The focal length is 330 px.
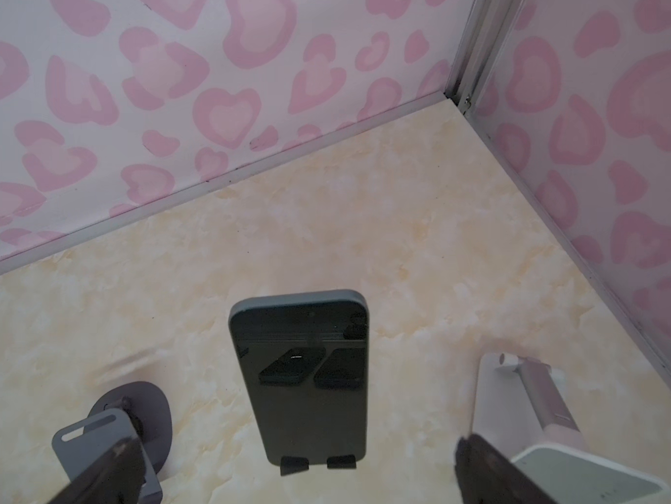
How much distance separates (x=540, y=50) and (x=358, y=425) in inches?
15.19

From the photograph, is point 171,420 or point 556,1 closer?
point 171,420

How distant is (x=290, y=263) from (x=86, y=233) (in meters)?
0.246

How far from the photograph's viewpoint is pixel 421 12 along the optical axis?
1.180ft

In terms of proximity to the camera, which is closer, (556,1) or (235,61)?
(235,61)

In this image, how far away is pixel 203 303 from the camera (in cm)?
32.0

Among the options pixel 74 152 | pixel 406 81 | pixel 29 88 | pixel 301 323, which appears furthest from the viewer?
pixel 406 81

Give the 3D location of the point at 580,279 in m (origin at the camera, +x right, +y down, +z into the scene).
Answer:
(0.224, 0.025, 0.335)

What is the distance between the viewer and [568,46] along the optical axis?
346 millimetres

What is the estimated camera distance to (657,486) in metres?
0.186

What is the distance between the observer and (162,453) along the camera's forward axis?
0.263 meters

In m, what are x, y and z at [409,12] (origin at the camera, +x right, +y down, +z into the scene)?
(0.071, -0.224, 0.353)

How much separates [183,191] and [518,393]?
394 millimetres

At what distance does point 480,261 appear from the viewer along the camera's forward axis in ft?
1.123

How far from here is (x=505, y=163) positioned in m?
0.441

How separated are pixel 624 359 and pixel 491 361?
0.110 meters

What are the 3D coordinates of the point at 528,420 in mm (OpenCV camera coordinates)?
(153, 128, 281)

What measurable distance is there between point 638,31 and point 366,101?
0.772 feet

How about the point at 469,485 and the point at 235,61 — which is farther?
the point at 235,61

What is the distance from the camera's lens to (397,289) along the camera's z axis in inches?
12.95

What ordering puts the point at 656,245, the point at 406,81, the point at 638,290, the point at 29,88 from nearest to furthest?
the point at 29,88
the point at 656,245
the point at 638,290
the point at 406,81

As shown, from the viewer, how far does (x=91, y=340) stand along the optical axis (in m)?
0.302

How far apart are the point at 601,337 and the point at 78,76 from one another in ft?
1.616
